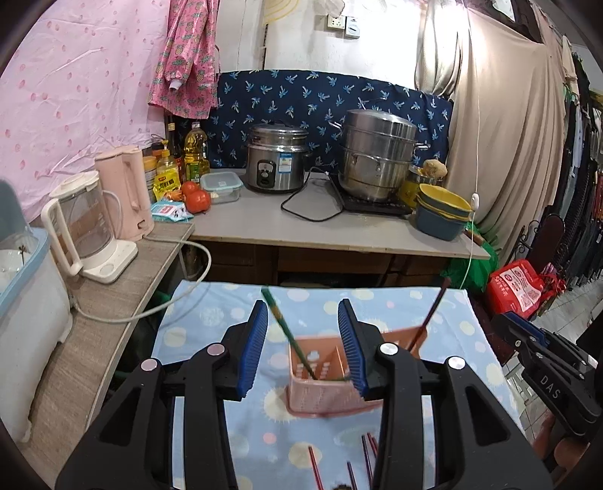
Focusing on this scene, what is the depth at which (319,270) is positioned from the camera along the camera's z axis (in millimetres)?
829

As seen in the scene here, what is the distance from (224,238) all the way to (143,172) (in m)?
0.294

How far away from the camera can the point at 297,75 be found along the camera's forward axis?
853 millimetres

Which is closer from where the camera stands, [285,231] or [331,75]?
[285,231]

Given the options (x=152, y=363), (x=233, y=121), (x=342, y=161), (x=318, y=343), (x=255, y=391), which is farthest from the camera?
(x=233, y=121)

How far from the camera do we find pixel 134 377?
5.4cm

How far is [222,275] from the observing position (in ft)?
2.822

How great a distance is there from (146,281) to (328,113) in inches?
39.21

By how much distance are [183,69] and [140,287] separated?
32.79 inches

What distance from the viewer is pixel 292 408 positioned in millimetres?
281

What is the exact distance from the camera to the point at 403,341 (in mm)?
289

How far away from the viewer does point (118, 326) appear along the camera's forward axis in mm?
301

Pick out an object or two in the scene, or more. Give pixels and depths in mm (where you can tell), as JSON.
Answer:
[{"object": "rice cooker", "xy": [276, 158], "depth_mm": 806}, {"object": "pink slotted utensil holder", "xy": [321, 380]}, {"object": "steamer pot", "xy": [377, 154], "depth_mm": 719}, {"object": "red bag", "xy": [519, 286]}, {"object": "dark red chopstick", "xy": [432, 311], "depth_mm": 270}, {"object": "blue patterned cloth", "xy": [211, 320], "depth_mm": 428}]

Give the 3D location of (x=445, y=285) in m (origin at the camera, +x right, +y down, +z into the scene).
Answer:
(0.191, 0.054, 0.263)

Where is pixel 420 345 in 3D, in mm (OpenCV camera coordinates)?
(170, 144, 278)

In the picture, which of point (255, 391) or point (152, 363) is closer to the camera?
point (152, 363)

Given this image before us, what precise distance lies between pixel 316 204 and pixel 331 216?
3.66 inches

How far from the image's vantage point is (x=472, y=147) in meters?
0.840
